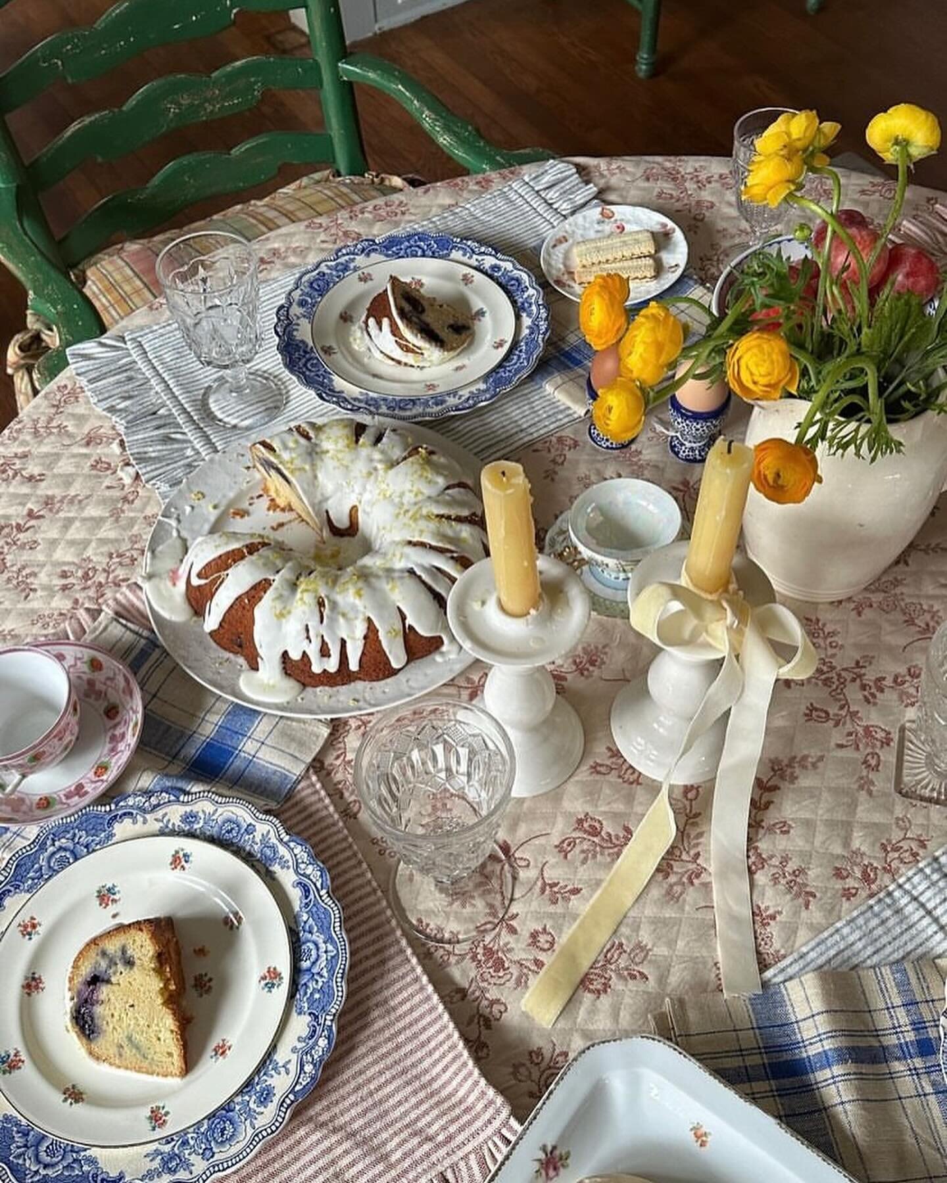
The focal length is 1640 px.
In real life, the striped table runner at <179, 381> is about 1.5 feet long.
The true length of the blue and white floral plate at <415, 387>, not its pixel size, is 0.9 feet.
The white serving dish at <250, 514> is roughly 1.0 feet across.
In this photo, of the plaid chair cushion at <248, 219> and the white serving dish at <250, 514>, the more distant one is the plaid chair cushion.
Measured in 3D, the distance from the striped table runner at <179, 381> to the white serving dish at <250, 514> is 0.8 feet.
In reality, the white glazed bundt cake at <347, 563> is 0.8 feet wide.
